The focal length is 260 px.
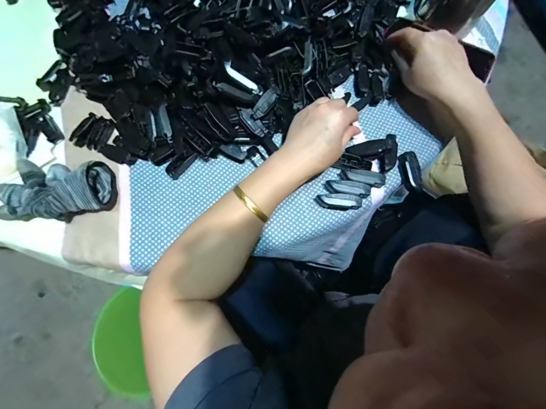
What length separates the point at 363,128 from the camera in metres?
0.361

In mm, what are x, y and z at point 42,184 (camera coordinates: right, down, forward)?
(-284, -25, 315)

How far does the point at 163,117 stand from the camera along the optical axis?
307 mm

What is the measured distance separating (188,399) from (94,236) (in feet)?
0.764

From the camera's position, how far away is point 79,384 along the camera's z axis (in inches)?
42.03

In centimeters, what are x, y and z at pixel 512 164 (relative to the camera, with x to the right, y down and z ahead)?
(29.1, -4.9, 31.1)

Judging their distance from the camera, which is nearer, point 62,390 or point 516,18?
point 62,390

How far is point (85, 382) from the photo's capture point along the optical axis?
1081 mm

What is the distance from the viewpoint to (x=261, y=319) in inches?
15.61

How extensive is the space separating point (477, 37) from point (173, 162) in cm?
50.4

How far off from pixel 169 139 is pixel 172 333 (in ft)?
0.696

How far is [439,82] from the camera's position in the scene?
303 mm

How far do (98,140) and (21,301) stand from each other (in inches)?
45.18

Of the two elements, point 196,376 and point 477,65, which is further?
point 477,65

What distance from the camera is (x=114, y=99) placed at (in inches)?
13.74

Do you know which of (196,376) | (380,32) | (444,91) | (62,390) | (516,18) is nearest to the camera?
(196,376)

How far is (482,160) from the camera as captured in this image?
0.326 meters

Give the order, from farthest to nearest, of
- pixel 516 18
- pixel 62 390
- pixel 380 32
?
pixel 516 18
pixel 62 390
pixel 380 32

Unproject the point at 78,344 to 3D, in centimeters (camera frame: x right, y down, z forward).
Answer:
(-83.4, 60.0, 109.7)

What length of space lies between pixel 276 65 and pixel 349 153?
0.149 metres

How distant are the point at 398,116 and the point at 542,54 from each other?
184.7 cm

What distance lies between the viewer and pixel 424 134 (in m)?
0.357

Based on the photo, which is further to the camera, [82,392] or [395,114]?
[82,392]
